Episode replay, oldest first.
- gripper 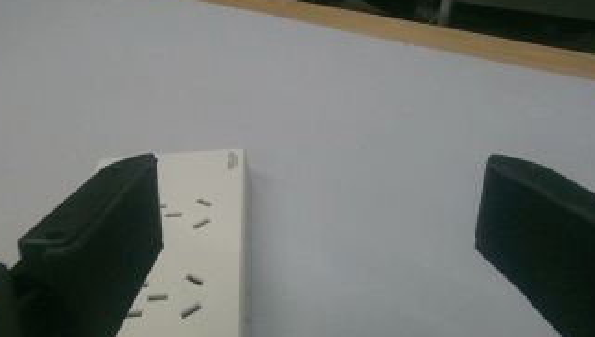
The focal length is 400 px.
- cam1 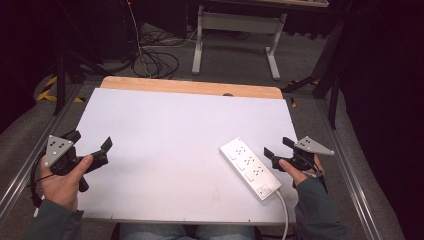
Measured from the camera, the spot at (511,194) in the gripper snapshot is 85 mm away.
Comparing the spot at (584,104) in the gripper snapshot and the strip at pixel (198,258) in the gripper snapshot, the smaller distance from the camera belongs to the strip at pixel (198,258) in the gripper snapshot.
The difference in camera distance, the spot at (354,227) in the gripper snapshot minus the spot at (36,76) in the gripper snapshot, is -122 mm.
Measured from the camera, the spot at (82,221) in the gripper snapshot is 66 mm away.
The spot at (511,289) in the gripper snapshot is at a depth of 203 mm.
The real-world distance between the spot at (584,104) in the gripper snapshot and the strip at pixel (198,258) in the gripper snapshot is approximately 320 mm.
